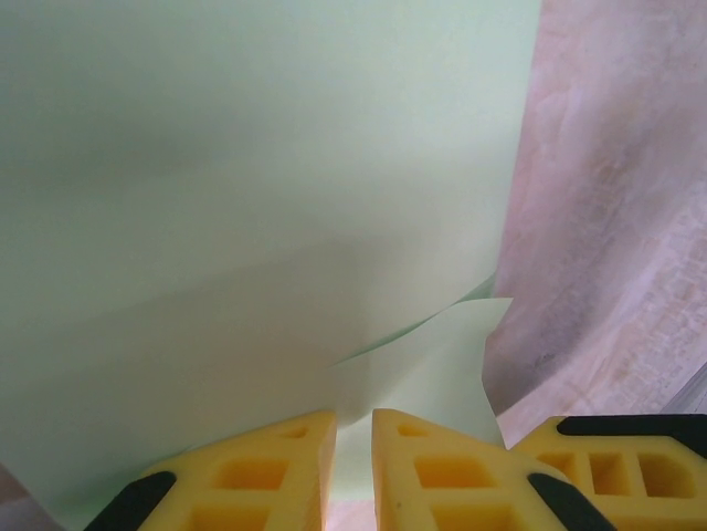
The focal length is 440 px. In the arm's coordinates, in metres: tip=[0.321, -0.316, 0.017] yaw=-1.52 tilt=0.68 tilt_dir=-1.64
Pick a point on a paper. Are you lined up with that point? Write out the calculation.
Paper: pixel (249, 188)
Going straight down, the gripper lands at: (348, 425)
Offset right in the image ≈ -0.016 m
Offset up in the image ≈ 0.058 m
Image right, in the arm's axes = (cos(yaw), sin(yaw)) = (cos(-1.52), sin(-1.52)) = (0.051, -0.999)
Image up, in the arm's axes = (-sin(yaw), cos(yaw)) = (0.999, 0.051)
Move = offset right · image right + offset up · image up = -0.016 · (0.051, -0.999) + 0.058 · (0.999, 0.051) = (0.057, 0.019) m
Goal = tip + move = (0.321, -0.316) + (0.057, 0.019) = (0.378, -0.297) m
Distance to move = √(0.057² + 0.019²) = 0.060 m
Lined up (within 0.02 m)? 0.060 ≥ 0.02, so no
